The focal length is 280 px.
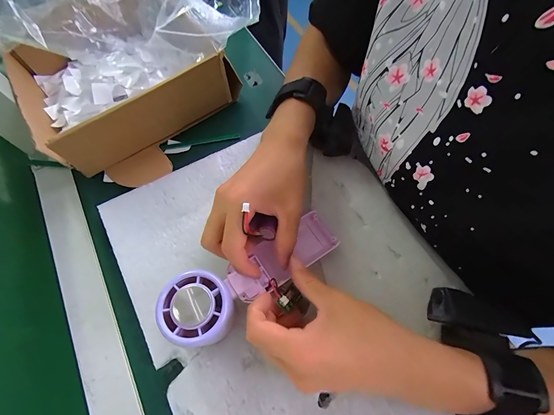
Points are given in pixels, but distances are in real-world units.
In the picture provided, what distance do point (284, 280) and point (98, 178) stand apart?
252 mm

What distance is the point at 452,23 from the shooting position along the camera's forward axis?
7.37 inches

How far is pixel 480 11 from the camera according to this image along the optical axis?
0.553 ft

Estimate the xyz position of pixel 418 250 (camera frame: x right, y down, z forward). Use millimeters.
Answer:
(137, 42, 272)

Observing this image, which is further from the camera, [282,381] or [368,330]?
[282,381]

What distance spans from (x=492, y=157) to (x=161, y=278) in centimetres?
29.1

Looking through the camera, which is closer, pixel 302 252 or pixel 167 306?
pixel 167 306

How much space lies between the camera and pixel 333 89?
13.52 inches

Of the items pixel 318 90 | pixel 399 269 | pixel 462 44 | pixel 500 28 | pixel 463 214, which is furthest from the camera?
pixel 318 90

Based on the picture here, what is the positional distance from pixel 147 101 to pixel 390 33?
9.33 inches

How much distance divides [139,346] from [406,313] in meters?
0.25

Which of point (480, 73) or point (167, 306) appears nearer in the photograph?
point (480, 73)

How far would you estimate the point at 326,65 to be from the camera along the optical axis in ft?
1.09

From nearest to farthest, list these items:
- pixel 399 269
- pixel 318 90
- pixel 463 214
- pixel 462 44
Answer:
pixel 462 44, pixel 463 214, pixel 399 269, pixel 318 90

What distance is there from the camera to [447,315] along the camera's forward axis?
221mm

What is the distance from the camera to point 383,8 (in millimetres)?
219

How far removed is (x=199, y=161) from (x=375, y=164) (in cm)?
19.5

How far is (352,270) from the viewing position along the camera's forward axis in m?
0.27

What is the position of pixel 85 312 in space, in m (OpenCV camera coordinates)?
(-0.186, 0.102, 0.271)

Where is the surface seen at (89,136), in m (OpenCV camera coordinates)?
(-0.188, -0.071, 0.280)

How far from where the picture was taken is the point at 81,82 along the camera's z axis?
0.35 meters

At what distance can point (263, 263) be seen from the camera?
0.26m

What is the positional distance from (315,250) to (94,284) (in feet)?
0.73
